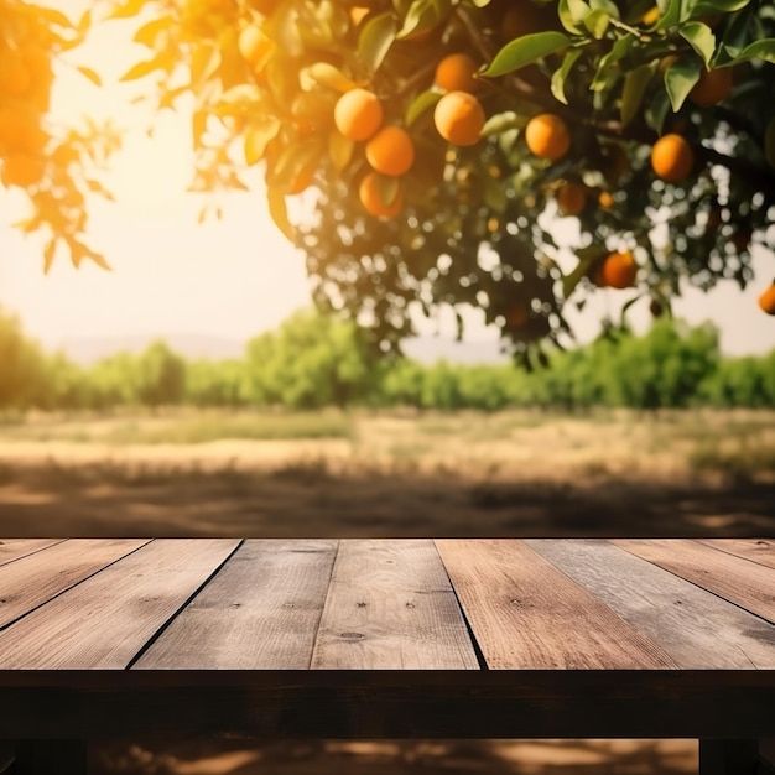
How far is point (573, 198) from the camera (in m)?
1.92
